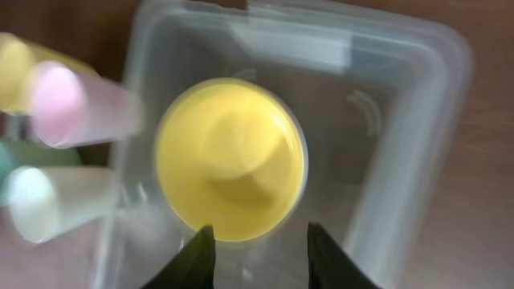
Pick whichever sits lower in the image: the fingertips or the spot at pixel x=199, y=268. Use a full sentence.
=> The spot at pixel x=199, y=268 is lower in the image.
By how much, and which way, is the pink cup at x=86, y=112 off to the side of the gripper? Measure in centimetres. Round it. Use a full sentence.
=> The side offset from the fingertips to the pink cup at x=86, y=112 works out to 15 cm left.
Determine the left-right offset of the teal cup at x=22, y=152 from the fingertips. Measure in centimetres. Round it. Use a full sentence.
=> The lateral move that lines the hand up with the teal cup at x=22, y=152 is 26 cm left.
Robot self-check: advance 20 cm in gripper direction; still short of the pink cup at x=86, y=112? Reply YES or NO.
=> NO.
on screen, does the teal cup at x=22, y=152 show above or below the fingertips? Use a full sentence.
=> The teal cup at x=22, y=152 appears above the fingertips in the photo.
